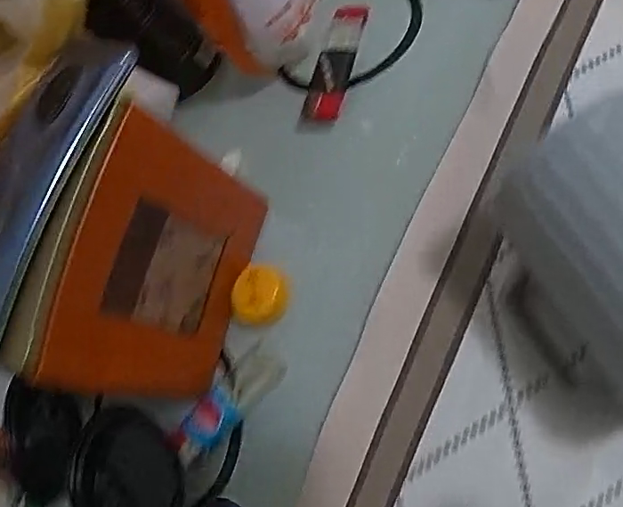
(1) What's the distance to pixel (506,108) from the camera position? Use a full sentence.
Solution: The estimated depth of pixel (506,108) from the camera is 256 mm.
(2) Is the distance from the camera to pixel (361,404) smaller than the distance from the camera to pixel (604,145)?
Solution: no
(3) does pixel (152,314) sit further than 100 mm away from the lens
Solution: yes
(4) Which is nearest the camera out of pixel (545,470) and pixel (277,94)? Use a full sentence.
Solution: Between pixel (545,470) and pixel (277,94), the lens is nearest to pixel (545,470).
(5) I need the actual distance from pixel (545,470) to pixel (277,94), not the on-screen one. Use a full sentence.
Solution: The 3D distance between pixel (545,470) and pixel (277,94) comes to 262 mm.
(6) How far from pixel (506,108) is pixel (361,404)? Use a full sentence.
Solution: The vector from pixel (361,404) to pixel (506,108) has a length of 162 mm.
